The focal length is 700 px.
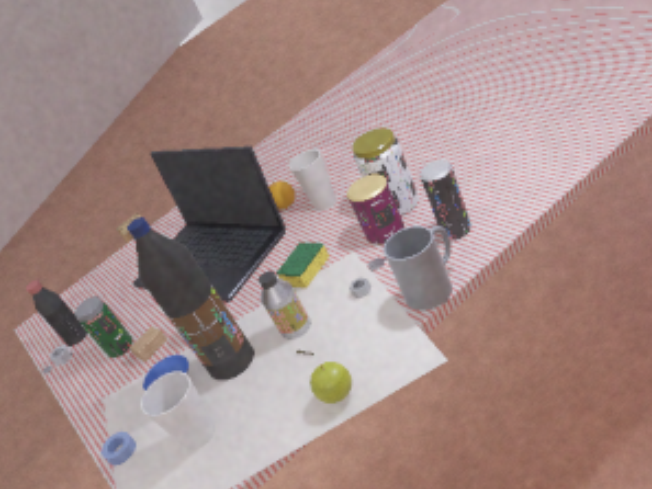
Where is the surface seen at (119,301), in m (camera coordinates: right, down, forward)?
(-0.452, 0.124, 1.498)

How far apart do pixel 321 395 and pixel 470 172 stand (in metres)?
0.579

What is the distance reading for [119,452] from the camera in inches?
42.75

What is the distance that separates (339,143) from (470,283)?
2.120 feet

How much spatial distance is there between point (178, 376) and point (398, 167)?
0.542 meters

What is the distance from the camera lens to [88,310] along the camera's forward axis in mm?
1273

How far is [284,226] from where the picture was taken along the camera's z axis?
1.437 meters

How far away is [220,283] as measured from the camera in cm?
137.1

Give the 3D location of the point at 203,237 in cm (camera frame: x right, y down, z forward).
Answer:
(-27.4, -1.5, 154.4)

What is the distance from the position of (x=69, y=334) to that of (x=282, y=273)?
495 millimetres

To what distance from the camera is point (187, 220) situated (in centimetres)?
161.3

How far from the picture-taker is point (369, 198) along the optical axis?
121.9 centimetres

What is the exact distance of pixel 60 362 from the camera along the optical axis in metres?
1.387

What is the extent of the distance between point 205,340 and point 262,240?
1.241 feet

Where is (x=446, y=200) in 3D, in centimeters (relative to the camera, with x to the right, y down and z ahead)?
(19.6, -7.0, 116.0)

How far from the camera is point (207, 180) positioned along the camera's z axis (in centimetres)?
148.1

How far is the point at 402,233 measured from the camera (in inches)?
43.59
